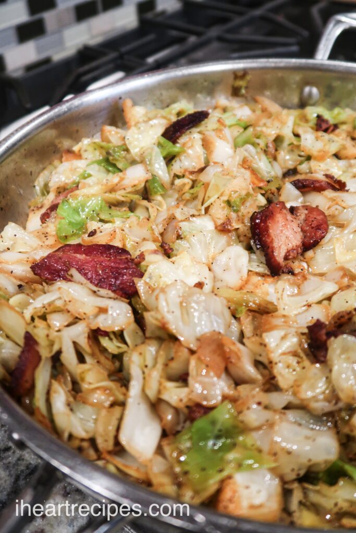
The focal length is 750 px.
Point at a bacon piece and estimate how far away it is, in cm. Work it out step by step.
Position in the image: (91, 266)
Edge pixels: (34, 263), (142, 274)
Size in pixels = sqrt((142 - 34)^2 + (274 - 263)^2) = 109 px
Actual size ≈ 5.2 cm
Distance from the camera = focal length * actual size / size in pixels = 750 * 5.2 / 109 = 35.8 cm
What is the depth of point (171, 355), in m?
0.330
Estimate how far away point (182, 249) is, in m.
0.382
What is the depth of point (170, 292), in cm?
33.8
